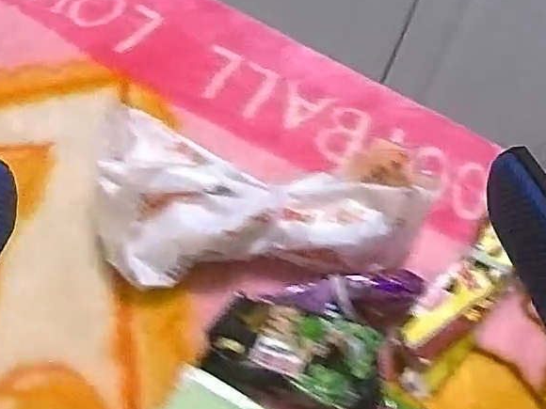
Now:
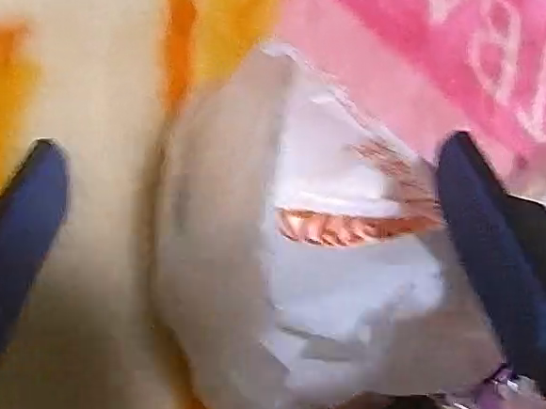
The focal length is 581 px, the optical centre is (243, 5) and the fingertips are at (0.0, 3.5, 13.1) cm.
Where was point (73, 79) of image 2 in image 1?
[72, 161]
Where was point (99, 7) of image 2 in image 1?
[84, 134]
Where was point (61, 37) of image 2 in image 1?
[67, 146]
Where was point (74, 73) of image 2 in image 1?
[73, 159]
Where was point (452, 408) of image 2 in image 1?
[267, 301]
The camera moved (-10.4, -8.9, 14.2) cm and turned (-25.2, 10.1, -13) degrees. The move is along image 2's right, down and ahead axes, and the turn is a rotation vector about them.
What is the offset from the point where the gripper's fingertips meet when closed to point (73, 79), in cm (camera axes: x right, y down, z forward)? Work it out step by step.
Match in image 1: (72, 161)
Lens distortion: large, but it has little effect on this depth
With the camera's turn undone = (72, 161) rotated by (25.2, -10.1, 13) degrees = (-50, -154)
Disparity in y = -154 - 79 = -233 px
Pixels from centre = -154 - 5 = -159 px
Depth = (focal length * move down - pixels from centre * move ahead) / disparity = (581 * (-8.9) - (-159) * 14.2) / (-233) = (-5170.9 - (-2257.8)) / (-233) = -2913.1 / (-233) = 12.5 cm
Right of the camera = (x - centre x) * depth / focal length = (73 - 243) * 12.5 / 581 = -3.7 cm
Down from the camera = (y - centre y) * depth / focal length = (79 - 5) * 12.5 / 581 = 1.6 cm
From the fingertips = (right, down, depth) - fingertips = (-3.7, 1.6, 12.5) - (0.0, 3.5, 13.1) = (-3.7, -1.9, -0.6) cm
Between the fingers? no
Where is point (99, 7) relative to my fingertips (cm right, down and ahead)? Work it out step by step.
Match in image 1: (84, 134)
Lens distortion: small
With the camera's turn undone = (84, 134) rotated by (25.2, -10.1, 13) degrees = (-34, -180)
Disparity in y = -180 - 7 = -187 px
Pixels from centre = -180 - 5 = -185 px
Depth = (focal length * move down - pixels from centre * move ahead) / disparity = (581 * (-8.9) - (-185) * 14.2) / (-187) = (-5170.9 - (-2627)) / (-187) = -2543.9 / (-187) = 13.6 cm
Right of the camera = (x - centre x) * depth / focal length = (99 - 243) * 13.6 / 581 = -3.4 cm
Down from the camera = (y - centre y) * depth / focal length = (7 - 5) * 13.6 / 581 = 0.0 cm
From the fingertips = (right, down, depth) - fingertips = (-3.4, 0.0, 13.6) - (0.0, 3.5, 13.1) = (-3.4, -3.5, 0.5) cm
Between the fingers? no
